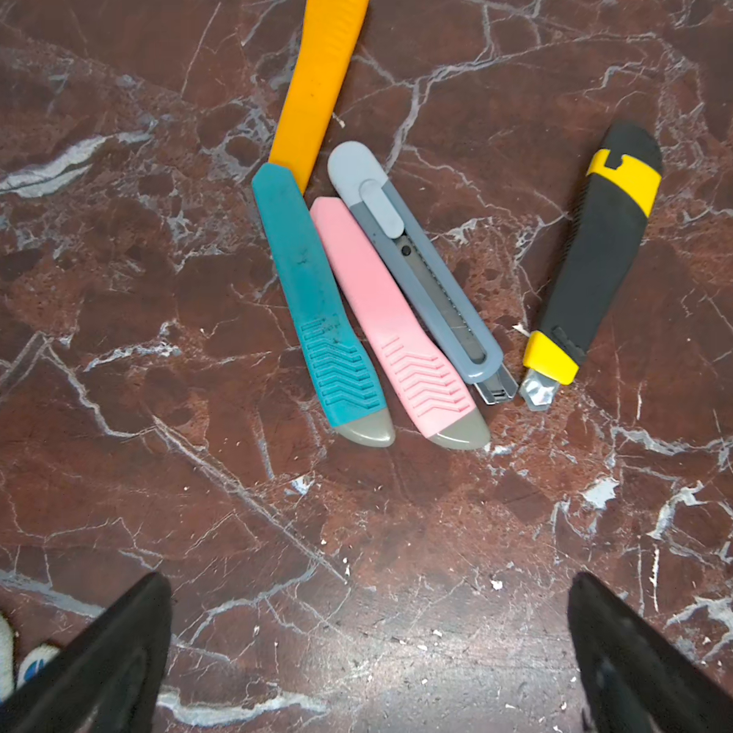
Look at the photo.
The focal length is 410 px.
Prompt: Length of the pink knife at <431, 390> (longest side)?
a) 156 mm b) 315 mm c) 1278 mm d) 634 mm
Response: a

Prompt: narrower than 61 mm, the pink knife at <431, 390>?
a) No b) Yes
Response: b

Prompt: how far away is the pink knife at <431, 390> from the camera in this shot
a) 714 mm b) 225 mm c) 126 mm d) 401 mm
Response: b

